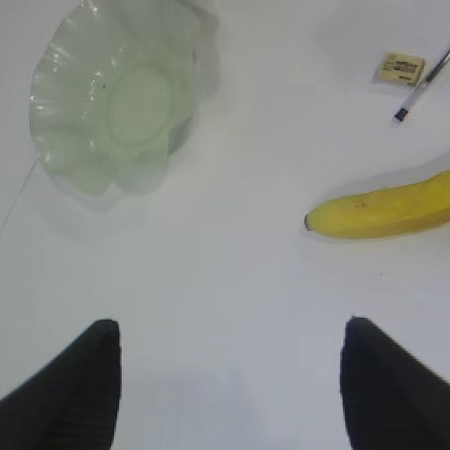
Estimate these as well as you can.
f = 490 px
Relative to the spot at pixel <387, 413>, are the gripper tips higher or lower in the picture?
higher
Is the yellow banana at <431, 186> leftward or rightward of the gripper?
right
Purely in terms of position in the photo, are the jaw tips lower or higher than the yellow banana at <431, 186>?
lower
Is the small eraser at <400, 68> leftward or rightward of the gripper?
right
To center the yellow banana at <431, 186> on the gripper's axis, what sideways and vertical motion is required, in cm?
right: 14.8 cm and down: 3.0 cm
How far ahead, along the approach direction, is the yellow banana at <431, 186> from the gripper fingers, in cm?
24.6 cm
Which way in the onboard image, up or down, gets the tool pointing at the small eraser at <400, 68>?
up
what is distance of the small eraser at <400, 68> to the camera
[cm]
40.9 cm
